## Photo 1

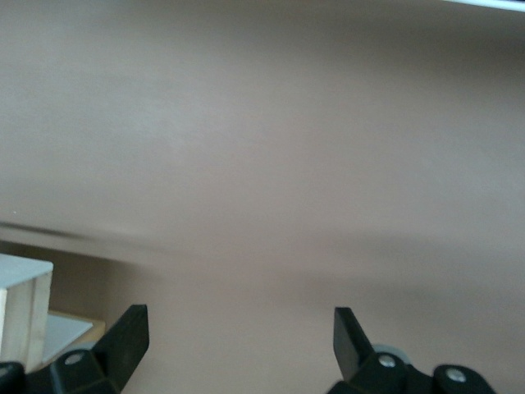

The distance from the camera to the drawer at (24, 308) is 346 mm.
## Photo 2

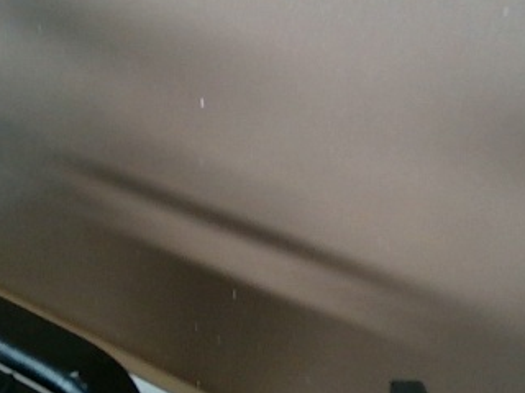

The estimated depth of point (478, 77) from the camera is 226 mm.
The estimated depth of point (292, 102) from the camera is 257 mm.
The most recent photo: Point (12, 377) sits 152 mm from the camera.
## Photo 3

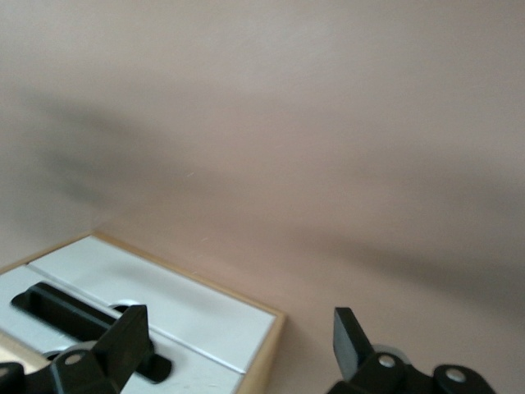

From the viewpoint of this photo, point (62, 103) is 456 mm away.
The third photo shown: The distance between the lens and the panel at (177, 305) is 392 mm.
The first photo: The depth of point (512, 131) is 433 mm.
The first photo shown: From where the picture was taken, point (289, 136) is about 456 mm away.
